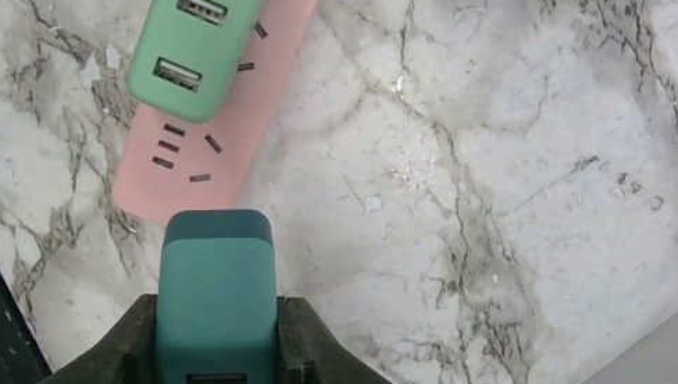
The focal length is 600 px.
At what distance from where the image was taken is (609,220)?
26.4 cm

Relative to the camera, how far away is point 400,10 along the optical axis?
0.751 feet

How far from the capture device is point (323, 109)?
23.7cm

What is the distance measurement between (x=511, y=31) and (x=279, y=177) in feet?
0.333

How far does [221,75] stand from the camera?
0.517 ft

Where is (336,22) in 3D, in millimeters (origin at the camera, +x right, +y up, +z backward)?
(-2, 62, -228)

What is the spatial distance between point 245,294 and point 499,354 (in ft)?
0.610

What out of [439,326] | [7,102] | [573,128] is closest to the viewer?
[7,102]

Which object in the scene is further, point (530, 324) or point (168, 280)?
point (530, 324)

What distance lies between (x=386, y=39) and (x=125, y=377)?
0.173 m

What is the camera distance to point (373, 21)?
9.02 inches

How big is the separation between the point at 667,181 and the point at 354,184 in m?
0.124

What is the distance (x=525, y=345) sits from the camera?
279mm

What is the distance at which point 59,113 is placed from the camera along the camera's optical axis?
0.227 meters

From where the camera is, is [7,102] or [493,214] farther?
[493,214]

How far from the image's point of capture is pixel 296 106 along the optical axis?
23.6 centimetres

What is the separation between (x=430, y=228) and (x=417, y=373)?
0.233 ft

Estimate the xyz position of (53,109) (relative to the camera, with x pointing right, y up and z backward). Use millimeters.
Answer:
(-112, 33, -226)

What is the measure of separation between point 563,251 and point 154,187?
0.170 meters

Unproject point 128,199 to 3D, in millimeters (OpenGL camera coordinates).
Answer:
(-77, -3, -212)

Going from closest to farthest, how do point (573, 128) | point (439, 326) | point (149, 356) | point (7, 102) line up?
point (149, 356) < point (7, 102) < point (573, 128) < point (439, 326)

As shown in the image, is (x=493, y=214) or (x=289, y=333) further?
(x=493, y=214)

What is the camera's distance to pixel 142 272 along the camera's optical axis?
0.823 ft
